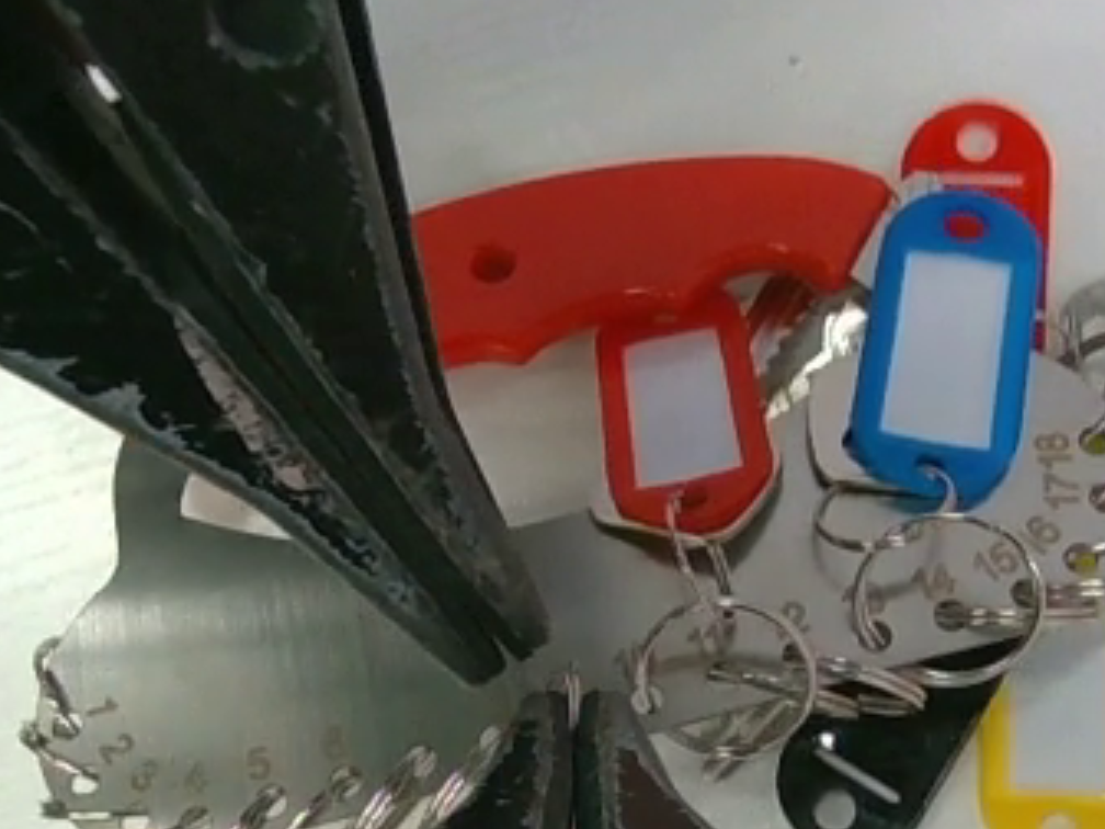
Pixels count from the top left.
### Say someone nudges the blue-tagged key at pixel (958, 294) straight toward the middle of the picture. Would it slide right or left?
left

### Which of the red-tagged key at pixel (685, 435) or the blue-tagged key at pixel (958, 294) could be slid left, as the camera sees it, without getting any closer to the other?
the red-tagged key

